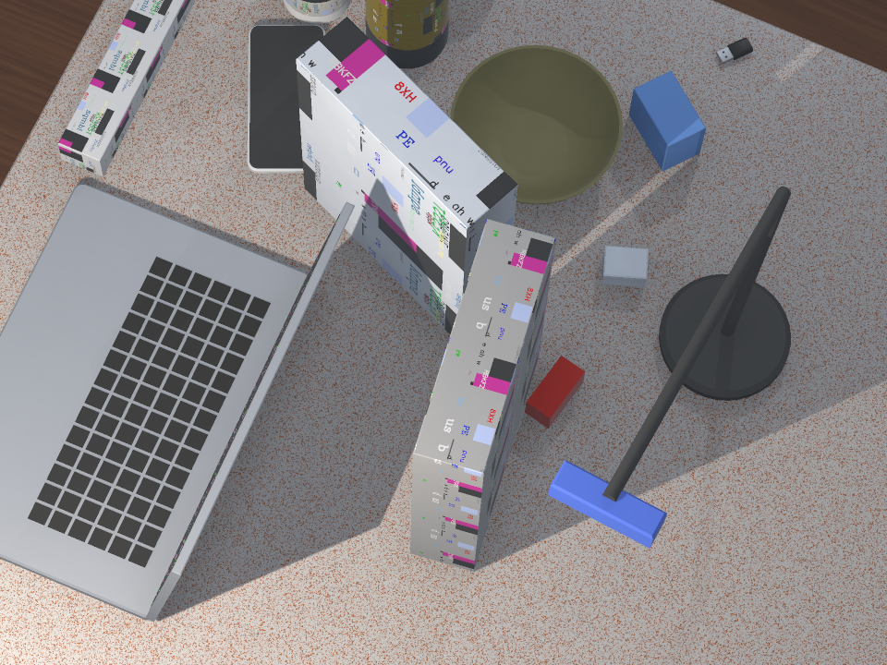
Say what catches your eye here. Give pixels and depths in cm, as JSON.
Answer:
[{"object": "phone", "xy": [276, 96], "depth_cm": 275.9}, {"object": "box", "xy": [479, 394], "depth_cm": 237.3}]

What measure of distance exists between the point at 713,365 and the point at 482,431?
372 millimetres

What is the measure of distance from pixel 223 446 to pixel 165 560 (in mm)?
112

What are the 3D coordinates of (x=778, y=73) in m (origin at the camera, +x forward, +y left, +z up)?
(2.785, -0.306, 0.237)

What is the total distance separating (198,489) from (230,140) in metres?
0.333

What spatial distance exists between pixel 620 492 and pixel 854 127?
56.2cm

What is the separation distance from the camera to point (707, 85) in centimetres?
278.0

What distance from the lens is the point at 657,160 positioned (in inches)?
108.18

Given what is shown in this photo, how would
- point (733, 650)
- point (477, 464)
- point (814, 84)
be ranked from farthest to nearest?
point (814, 84), point (733, 650), point (477, 464)

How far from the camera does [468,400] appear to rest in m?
2.371

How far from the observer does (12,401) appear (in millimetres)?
2652

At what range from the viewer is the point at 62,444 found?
2640 mm

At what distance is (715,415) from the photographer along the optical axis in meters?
2.672

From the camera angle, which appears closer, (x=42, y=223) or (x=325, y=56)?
(x=325, y=56)

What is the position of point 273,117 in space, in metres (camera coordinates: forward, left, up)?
(2.752, 0.153, 0.194)

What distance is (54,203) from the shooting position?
272.9 cm

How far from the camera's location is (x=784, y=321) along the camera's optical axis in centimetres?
268.5

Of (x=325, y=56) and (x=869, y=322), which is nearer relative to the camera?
(x=325, y=56)
